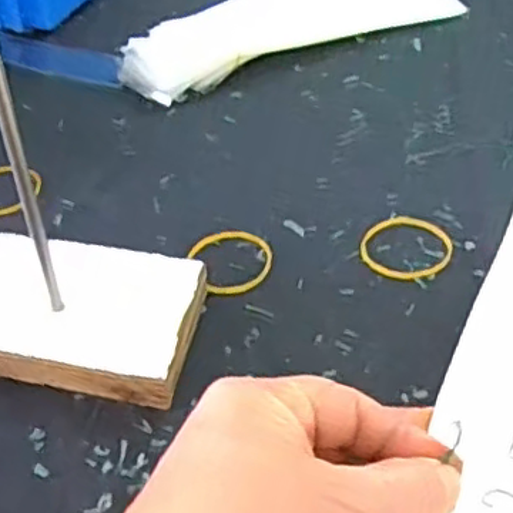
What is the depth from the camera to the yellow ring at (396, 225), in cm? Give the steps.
Edges: (358, 248), (454, 248)
Real size across the view ~ 4.5 cm
Apparent size = 454 - 358 = 96 px
Focal length ~ 800 px
Distance = focal length * real size / apparent size = 800 * 4.5 / 96 = 37.5 cm
